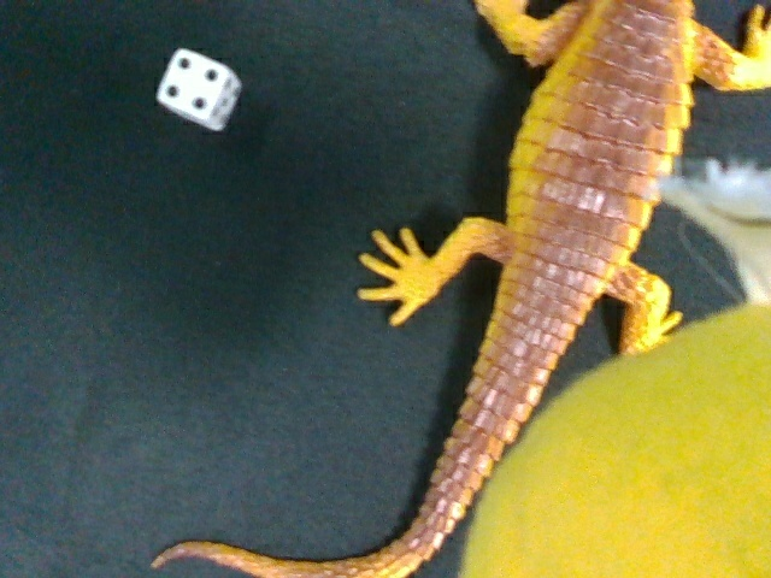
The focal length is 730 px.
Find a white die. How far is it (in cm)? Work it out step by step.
Location: (199, 89)
Edges: (165, 73), (234, 105)
Size in pixels = sqrt((234 - 165)^2 + (105 - 73)^2) = 76 px
Physical size: about 2.1 cm
Depth = focal length * physical size / size in pixels = 730 * 2.1 / 76 = 20.2 cm
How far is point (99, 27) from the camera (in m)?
0.22
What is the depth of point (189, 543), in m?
0.22
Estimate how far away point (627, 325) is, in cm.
20.9
